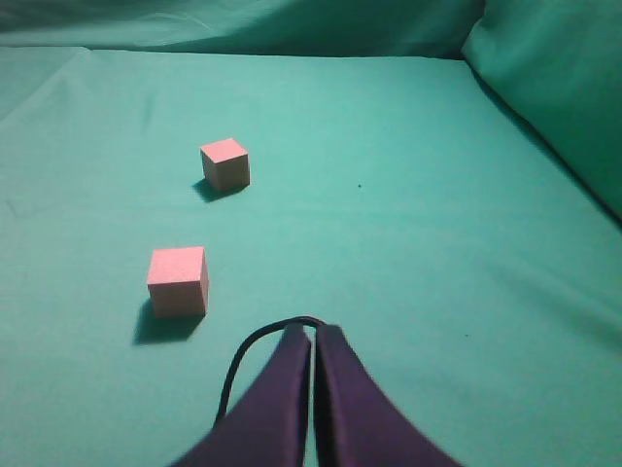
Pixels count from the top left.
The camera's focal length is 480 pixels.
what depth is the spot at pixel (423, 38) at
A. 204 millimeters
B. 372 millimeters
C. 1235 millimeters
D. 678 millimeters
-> D
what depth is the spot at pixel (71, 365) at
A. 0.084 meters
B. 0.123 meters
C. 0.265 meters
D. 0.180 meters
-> C
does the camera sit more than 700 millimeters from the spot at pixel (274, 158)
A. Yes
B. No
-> B
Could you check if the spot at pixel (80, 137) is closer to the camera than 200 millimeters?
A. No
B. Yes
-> A
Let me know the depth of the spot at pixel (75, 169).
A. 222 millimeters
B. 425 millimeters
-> B
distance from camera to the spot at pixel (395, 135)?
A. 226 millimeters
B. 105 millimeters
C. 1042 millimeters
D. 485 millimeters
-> D
